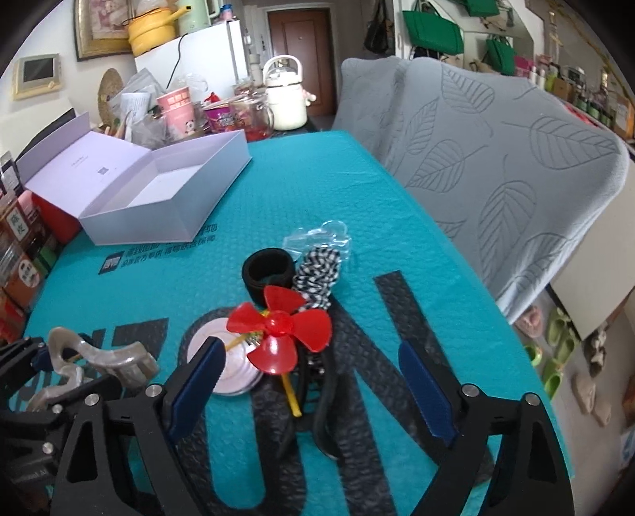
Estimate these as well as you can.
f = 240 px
Please report the distance between the lens and the surface at 262,244. Report lengths in millimeters.
231 mm

how far is the surface at 262,244 from the surface at 131,365 in real life
Report lengths in millimeters.
160 mm

how far is it the surface at 431,276 to the surface at 356,239
Report lengths in millimeters.
77 mm

The surface at 364,172 closer than 400 mm to the lens? (yes/no)
Yes

